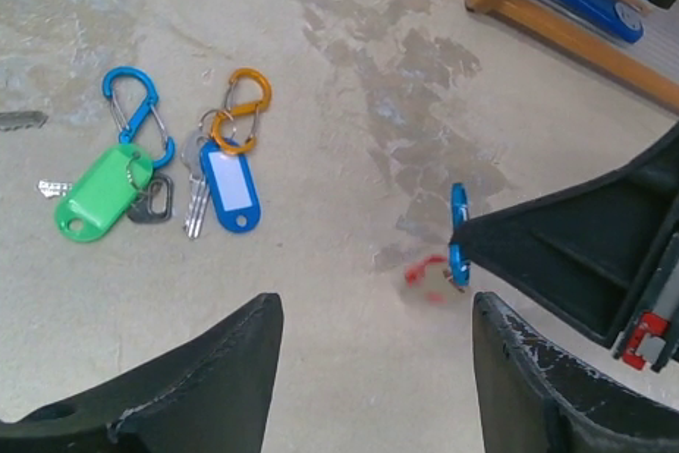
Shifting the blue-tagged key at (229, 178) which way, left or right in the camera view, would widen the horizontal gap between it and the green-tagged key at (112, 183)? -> right
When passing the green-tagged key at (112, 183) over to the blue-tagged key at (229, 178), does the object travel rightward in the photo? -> yes
